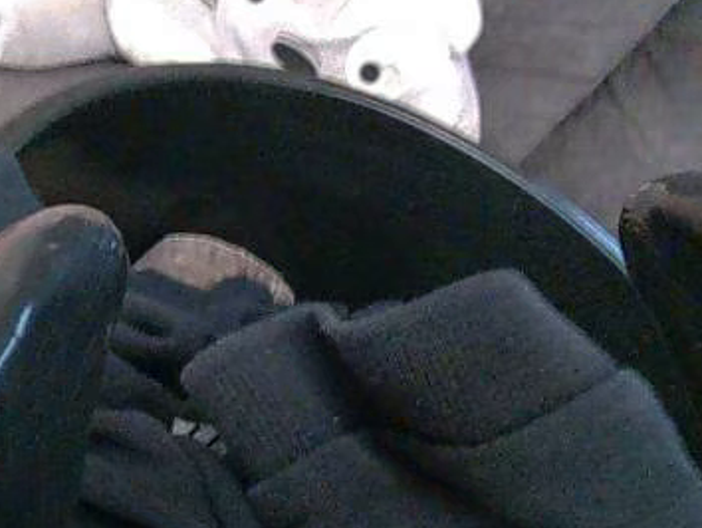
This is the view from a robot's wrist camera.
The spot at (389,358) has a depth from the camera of 15.2 centimeters.
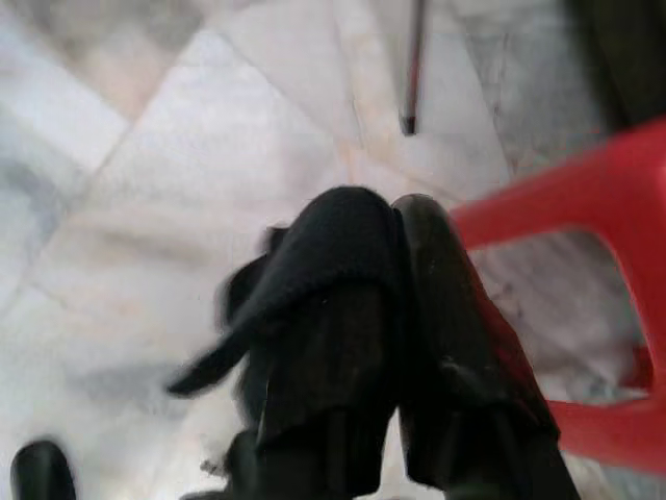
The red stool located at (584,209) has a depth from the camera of 34.6 centimeters.
